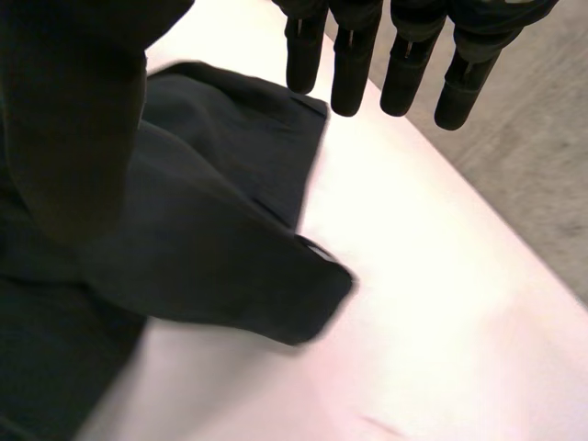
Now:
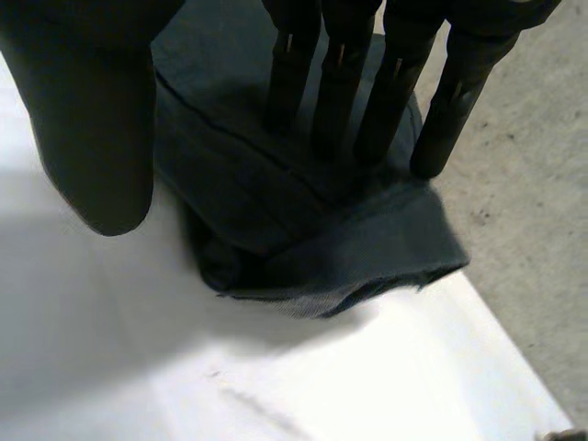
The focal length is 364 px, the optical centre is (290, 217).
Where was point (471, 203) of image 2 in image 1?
[560, 217]
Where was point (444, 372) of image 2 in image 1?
[501, 386]
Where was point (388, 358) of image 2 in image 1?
[450, 384]
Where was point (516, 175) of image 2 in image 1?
out of view
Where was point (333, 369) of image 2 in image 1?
[411, 395]
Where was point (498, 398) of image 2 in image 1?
[564, 400]
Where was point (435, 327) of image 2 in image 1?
[500, 351]
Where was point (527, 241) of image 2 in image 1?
out of view
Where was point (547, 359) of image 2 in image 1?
out of view
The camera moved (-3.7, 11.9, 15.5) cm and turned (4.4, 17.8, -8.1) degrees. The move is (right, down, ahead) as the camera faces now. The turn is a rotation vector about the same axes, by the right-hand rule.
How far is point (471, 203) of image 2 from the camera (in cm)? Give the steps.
In image 1: (560, 217)
Lens distortion: small
Corrected for the turn = (560, 217) rotated by (-4.4, -17.8, 8.1) degrees = (411, 268)
Disparity in y = 268 - 203 = 65 px
Pixels from centre = 268 - 217 = 51 px
Depth = (focal length * move down - pixels from centre * move ahead) / disparity = (364 * 11.9 - 51 * 15.5) / 65 = (4331.6 - 790.5) / 65 = 3541.1 / 65 = 54.5 cm
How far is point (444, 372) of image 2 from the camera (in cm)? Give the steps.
In image 1: (501, 386)
Lens distortion: small
Corrected for the turn = (501, 386) rotated by (-4.4, -17.8, 8.1) degrees = (350, 419)
Disparity in x = 350 - 444 = -94 px
Pixels from centre = 350 - 290 = 60 px
Depth = (focal length * move right - pixels from centre * move ahead) / disparity = (364 * (-3.7) - 60 * 15.5) / (-94) = (-1346.8 - 930) / (-94) = -2276.8 / (-94) = 24.2 cm
